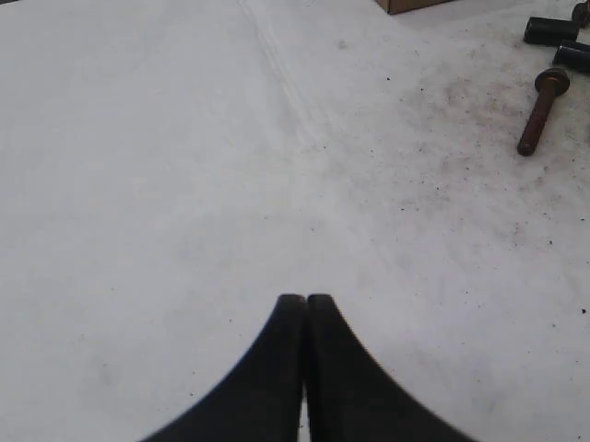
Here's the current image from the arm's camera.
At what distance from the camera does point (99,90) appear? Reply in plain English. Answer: From the lens, point (99,90) is about 333 mm away.
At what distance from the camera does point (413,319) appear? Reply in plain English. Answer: From the lens, point (413,319) is about 207 mm away.
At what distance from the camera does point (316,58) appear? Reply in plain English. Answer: From the lens, point (316,58) is about 345 mm away.
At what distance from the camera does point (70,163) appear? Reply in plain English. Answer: From the lens, point (70,163) is about 284 mm away.
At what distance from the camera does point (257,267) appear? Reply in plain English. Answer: From the lens, point (257,267) is about 228 mm away.
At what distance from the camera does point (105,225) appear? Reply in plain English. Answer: From the lens, point (105,225) is about 252 mm away.
